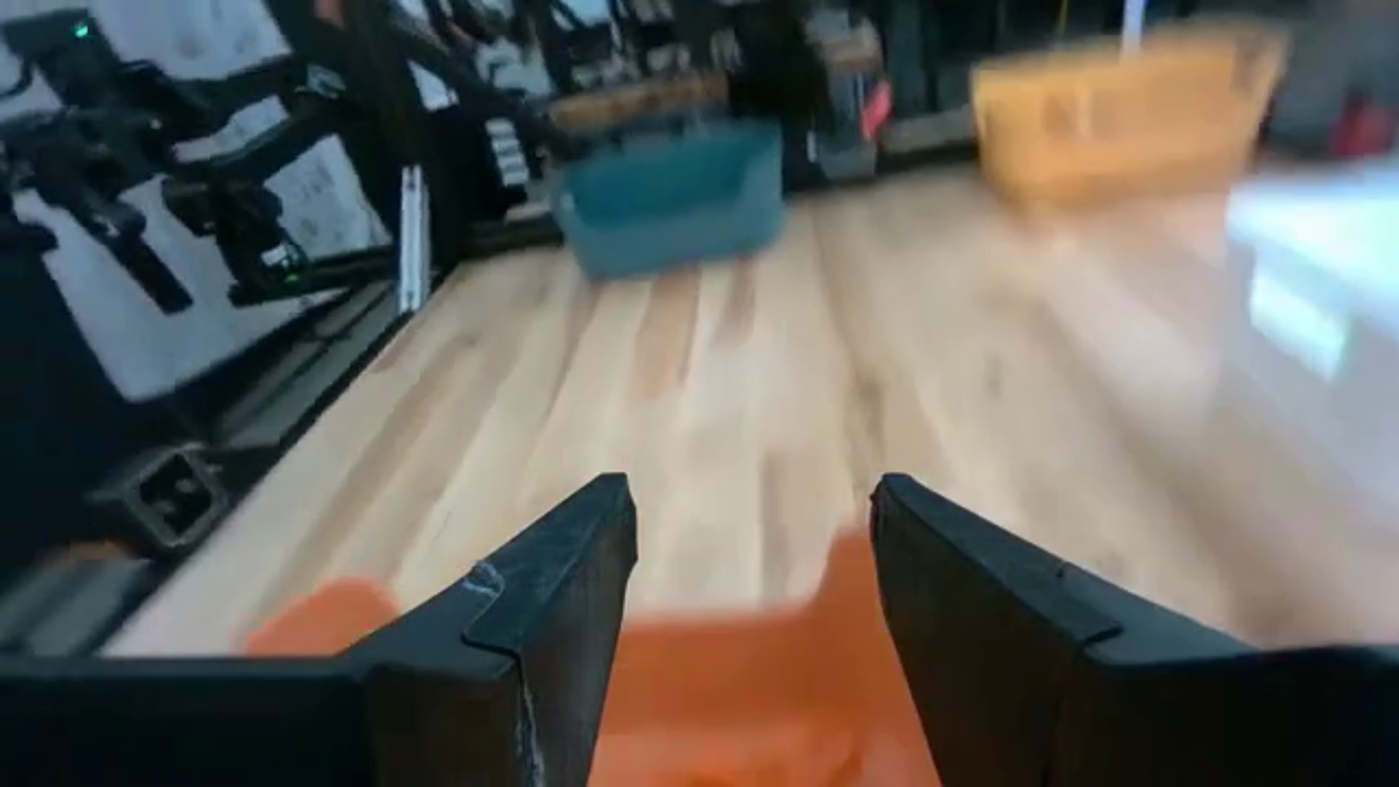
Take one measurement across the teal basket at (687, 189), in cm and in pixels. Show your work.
Physical span ≈ 18.9 cm
Opposite edges: (559, 223), (780, 180)
Apparent span = sqrt((780 - 559)^2 + (223 - 180)^2) = 225 px
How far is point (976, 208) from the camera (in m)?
0.623
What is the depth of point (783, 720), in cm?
22.4
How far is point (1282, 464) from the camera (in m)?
0.289
